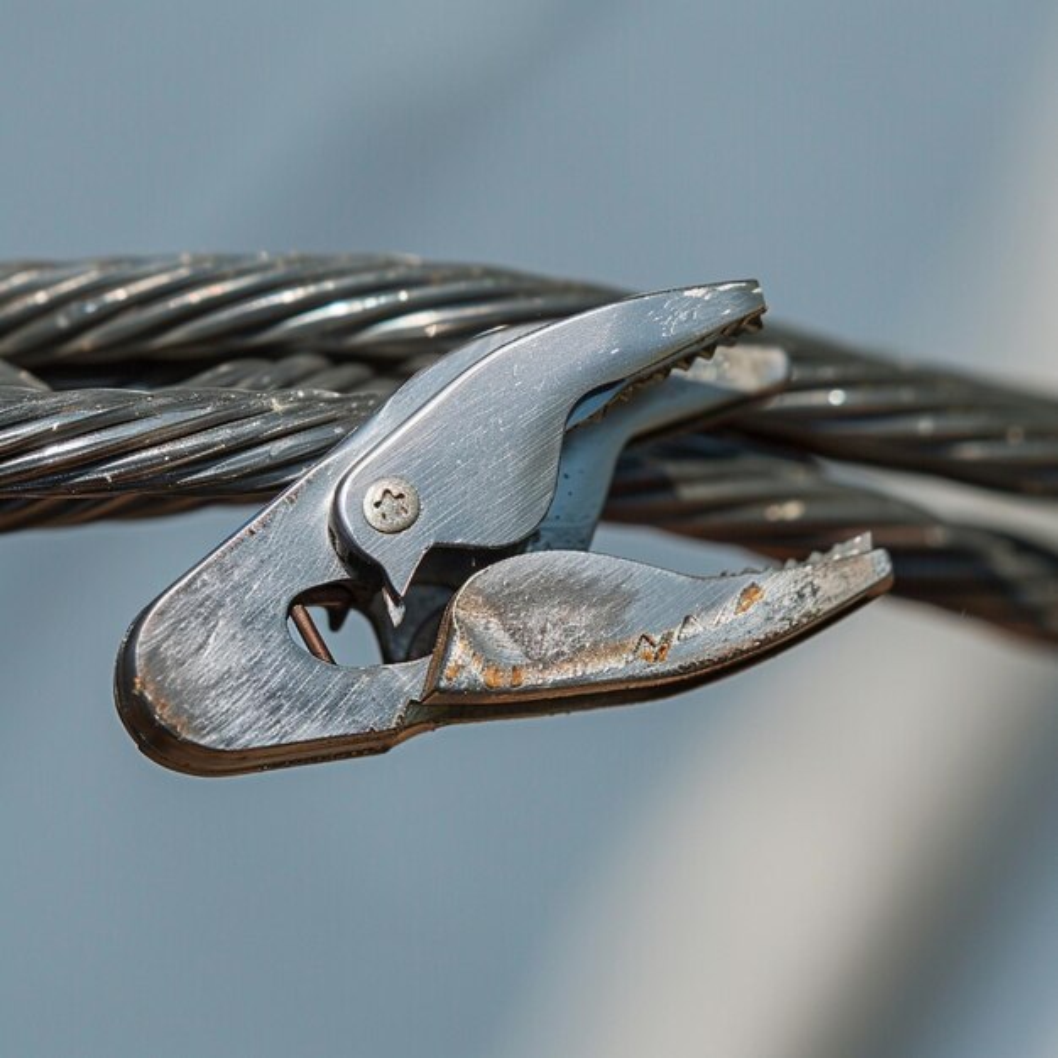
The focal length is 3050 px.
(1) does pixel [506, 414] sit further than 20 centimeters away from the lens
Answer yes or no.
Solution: yes
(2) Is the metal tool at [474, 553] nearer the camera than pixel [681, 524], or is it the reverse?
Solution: metal tool at [474, 553]
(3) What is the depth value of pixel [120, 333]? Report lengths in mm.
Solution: 395
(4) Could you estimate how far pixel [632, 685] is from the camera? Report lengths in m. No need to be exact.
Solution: 0.34
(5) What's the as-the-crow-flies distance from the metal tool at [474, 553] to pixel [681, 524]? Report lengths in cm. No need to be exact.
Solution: 9
